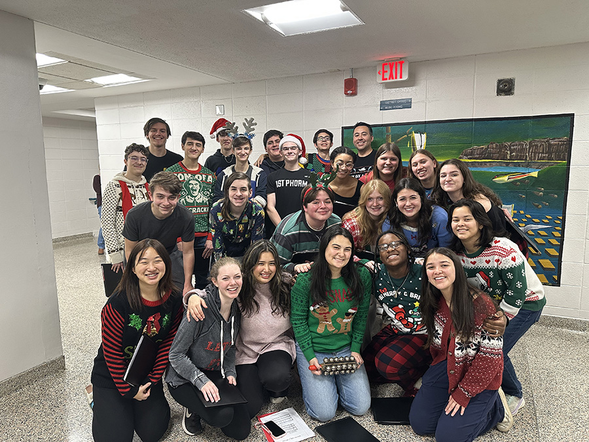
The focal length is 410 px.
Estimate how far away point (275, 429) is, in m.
2.262
